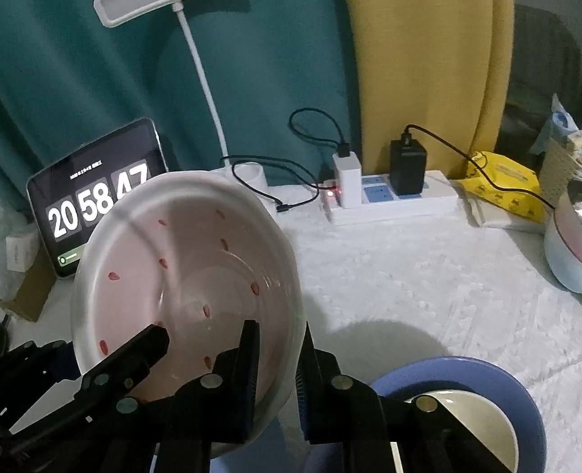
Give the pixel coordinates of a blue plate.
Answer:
(517,389)

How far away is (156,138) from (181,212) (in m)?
0.278

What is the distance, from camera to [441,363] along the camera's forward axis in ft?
0.484

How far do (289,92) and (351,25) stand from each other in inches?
4.80

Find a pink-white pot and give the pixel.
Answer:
[580,254]

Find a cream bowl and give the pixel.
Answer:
(490,429)

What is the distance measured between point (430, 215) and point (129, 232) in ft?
1.177

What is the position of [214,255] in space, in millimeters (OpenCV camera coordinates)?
(-42, 10, 148)

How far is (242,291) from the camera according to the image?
0.473ft

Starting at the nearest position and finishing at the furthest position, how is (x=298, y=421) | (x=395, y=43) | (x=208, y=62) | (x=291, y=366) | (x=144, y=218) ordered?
1. (x=291, y=366)
2. (x=144, y=218)
3. (x=298, y=421)
4. (x=395, y=43)
5. (x=208, y=62)

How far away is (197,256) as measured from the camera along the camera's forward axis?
148mm

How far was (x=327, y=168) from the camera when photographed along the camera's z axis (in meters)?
0.414

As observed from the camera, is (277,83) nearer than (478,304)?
No

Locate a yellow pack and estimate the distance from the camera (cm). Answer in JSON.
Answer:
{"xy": [506, 181], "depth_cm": 29.1}

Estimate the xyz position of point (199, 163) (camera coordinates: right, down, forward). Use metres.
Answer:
(-0.146, -0.120, 0.422)

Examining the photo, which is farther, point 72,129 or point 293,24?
point 72,129

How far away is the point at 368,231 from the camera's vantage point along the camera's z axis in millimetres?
349

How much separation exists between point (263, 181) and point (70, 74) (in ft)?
1.113

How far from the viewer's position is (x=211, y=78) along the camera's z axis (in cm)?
28.8

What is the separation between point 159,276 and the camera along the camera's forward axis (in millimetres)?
148

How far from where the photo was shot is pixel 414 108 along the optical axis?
306mm
